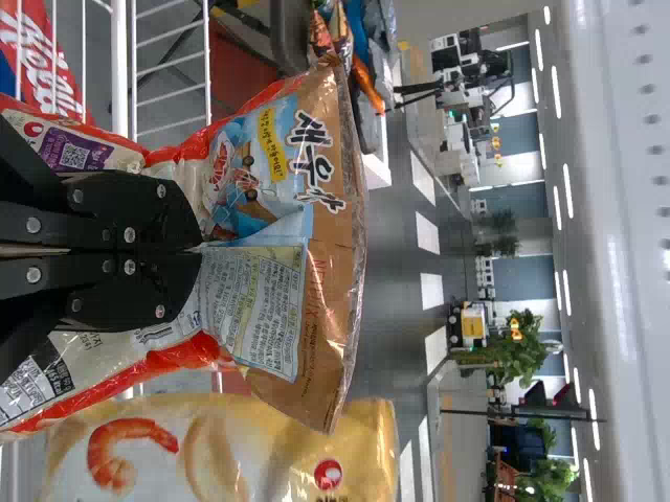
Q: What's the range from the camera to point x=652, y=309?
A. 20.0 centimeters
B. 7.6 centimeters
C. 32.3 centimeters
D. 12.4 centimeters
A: A
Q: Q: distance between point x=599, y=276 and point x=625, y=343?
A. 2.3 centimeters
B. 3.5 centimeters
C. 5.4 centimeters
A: B
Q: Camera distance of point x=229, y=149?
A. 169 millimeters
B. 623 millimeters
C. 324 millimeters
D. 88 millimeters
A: A
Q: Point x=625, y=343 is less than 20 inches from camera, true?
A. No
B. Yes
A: B
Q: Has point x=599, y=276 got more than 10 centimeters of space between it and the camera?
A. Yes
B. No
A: A
